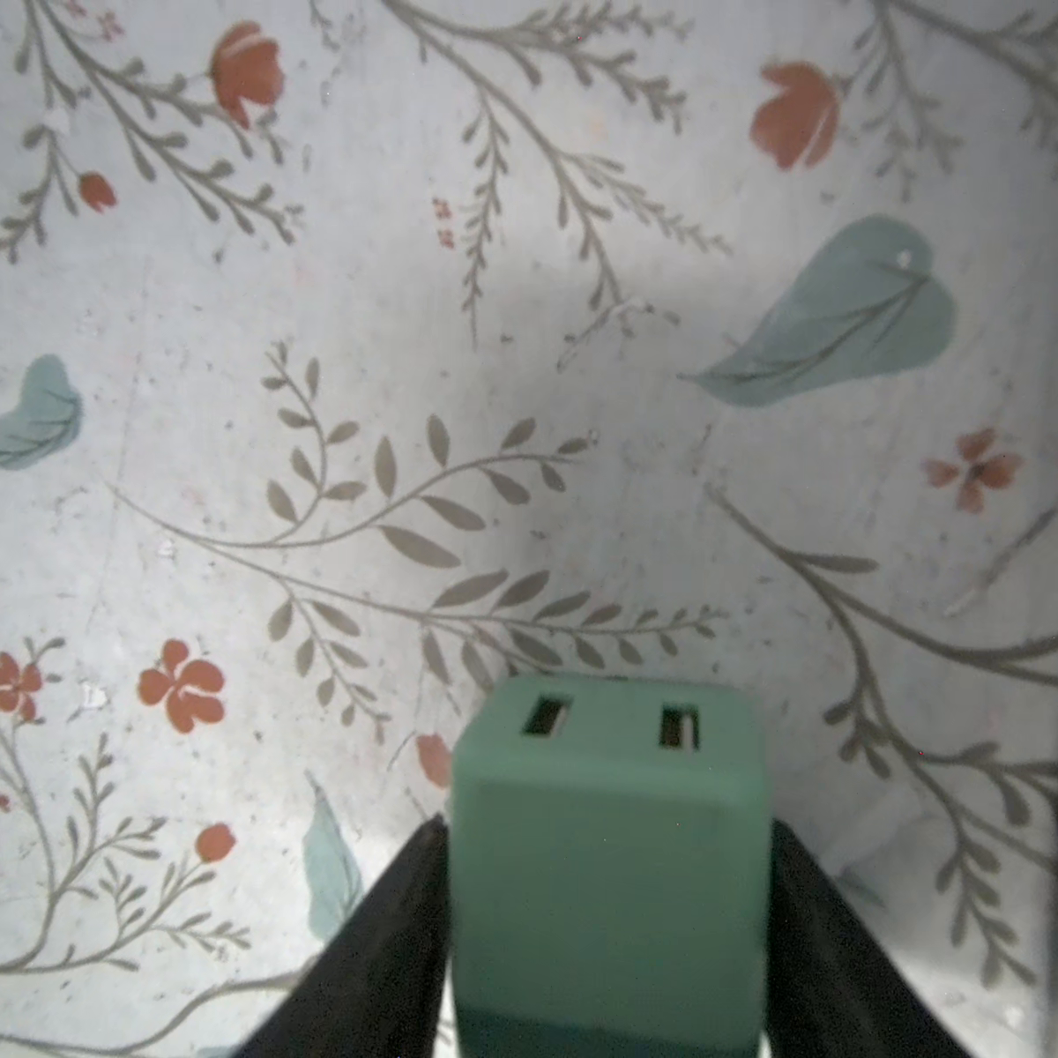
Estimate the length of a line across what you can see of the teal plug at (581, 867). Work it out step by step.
Physical span ≈ 4.0 cm
Edge pixels: (449, 867), (770, 867)
Span in the image = 770 - 449 = 321 px
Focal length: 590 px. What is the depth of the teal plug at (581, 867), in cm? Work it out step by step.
Distance from the camera = focal length × physical span / span in the image = 590 × 4.0 / 321 = 7.4 cm
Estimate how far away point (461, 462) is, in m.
0.091
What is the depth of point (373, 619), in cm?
9.8
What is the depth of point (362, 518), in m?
0.095
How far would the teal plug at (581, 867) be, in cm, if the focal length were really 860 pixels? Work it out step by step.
Distance from the camera = focal length × physical span / span in the image = 860 × 4.0 / 321 = 10.7 cm
